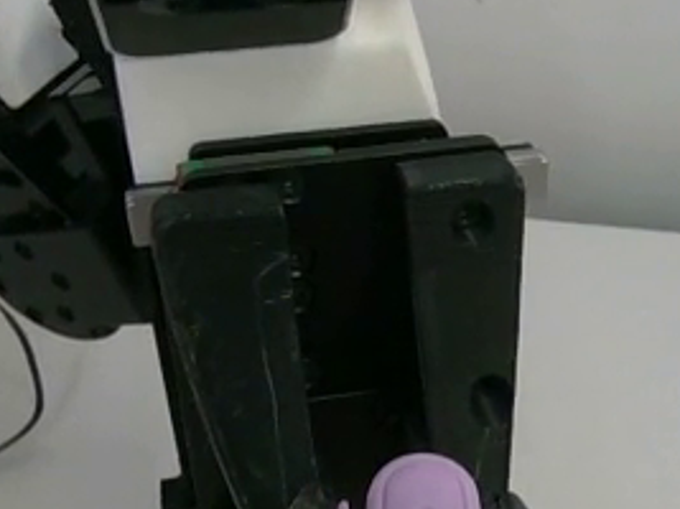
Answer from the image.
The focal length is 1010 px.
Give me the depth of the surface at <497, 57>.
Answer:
About 84.8 centimeters.
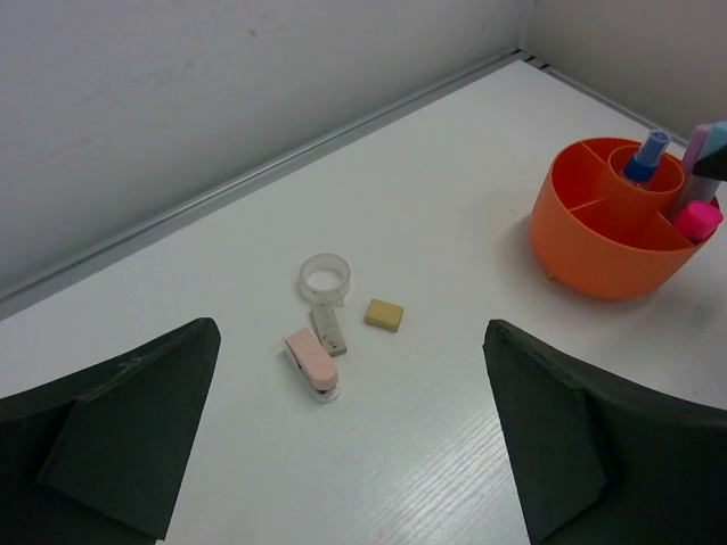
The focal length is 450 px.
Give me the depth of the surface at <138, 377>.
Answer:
About 10.0 centimeters.
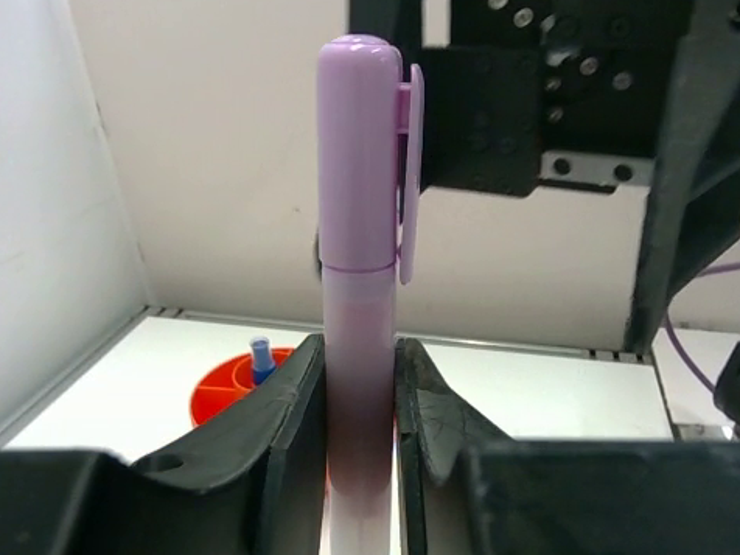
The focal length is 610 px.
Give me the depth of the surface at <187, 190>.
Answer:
About 89.4 centimeters.
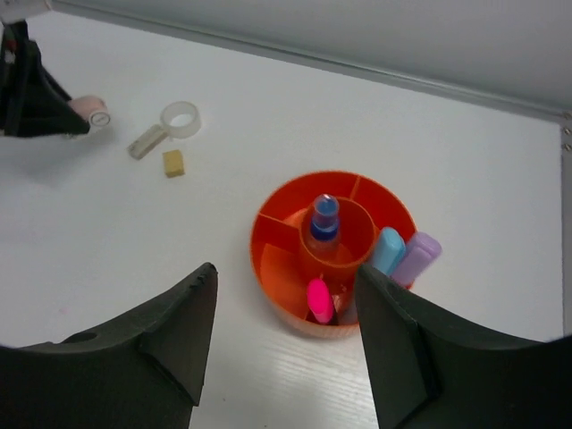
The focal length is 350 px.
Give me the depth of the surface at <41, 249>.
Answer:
About 40.3 centimeters.
